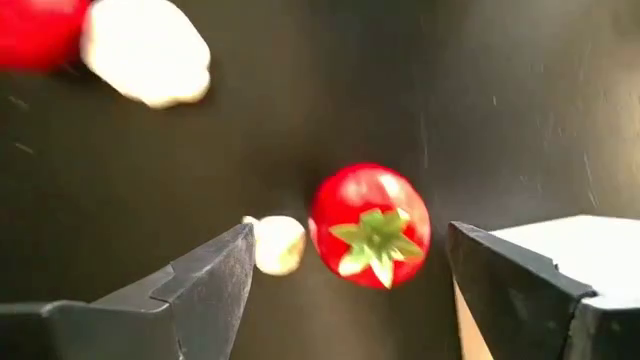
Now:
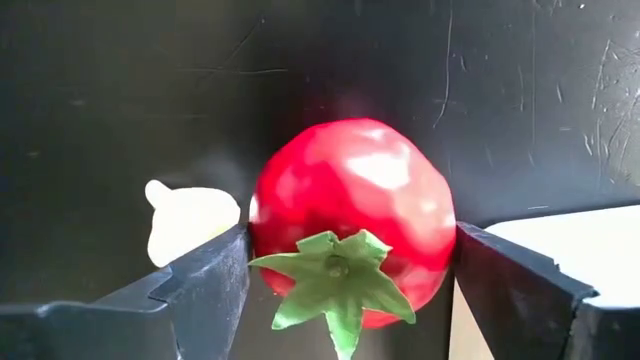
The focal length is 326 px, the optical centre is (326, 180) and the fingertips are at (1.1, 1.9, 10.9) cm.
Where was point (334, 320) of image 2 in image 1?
[375, 266]
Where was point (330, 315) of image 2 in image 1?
[373, 263]
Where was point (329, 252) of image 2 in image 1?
[372, 227]
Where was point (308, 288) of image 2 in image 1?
[359, 249]
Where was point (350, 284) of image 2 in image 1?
[380, 247]
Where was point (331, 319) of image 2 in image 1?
[374, 265]
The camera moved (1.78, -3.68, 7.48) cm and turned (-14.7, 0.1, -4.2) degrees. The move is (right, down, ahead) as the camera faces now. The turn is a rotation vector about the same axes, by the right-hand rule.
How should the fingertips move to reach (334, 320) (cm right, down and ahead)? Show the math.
In image 1: (375, 266)
Lens distortion: small
Without the rotation = (375, 266) rotated by (14.7, -0.1, 4.2) degrees = (370, 184)
Disparity in y = 184 − 320 = -136 px
Pixels from centre = 184 − 180 = 4 px
Depth = (focal length × move down − pixels from centre × move ahead) / disparity = (326 × (-3.68) − 4 × 7.48) / (-136) = (-1199.68 − 29.92) / (-136) = -1229.6 / (-136) = 9.0 cm
Right of the camera = (x − centre x) × depth / focal length = (334 − 326) × 9.0 / 326 = 0.2 cm
Down from the camera = (y − centre y) × depth / focal length = (320 − 180) × 9.0 / 326 = 3.9 cm
From the fingertips = (right, down, depth) − fingertips = (0.2, 3.9, 9.0) − (1.1, 1.9, 10.9) = (-0.9, 2.0, -1.9) cm
Would the fingertips close on that exact spot? maybe
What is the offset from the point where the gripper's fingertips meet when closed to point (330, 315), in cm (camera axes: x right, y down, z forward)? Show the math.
In image 1: (373, 263)
Lens distortion: small
Without the rotation = (373, 263) rotated by (14.7, -0.1, 4.2) degrees = (368, 181)
Disparity in y = 181 − 315 = -134 px
Pixels from centre = 181 − 180 = 1 px
Depth = (focal length × move down − pixels from centre × move ahead) / disparity = (326 × (-3.68) − 1 × 7.48) / (-134) = (-1199.68 − 7.48) / (-134) = -1207.16 / (-134) = 9.0 cm
Right of the camera = (x − centre x) × depth / focal length = (330 − 326) × 9.0 / 326 = 0.1 cm
Down from the camera = (y − centre y) × depth / focal length = (315 − 180) × 9.0 / 326 = 3.7 cm
From the fingertips = (right, down, depth) − fingertips = (0.1, 3.7, 9.0) − (1.1, 1.9, 10.9) = (-1.0, 1.8, -1.9) cm
Would the fingertips close on that exact spot? maybe
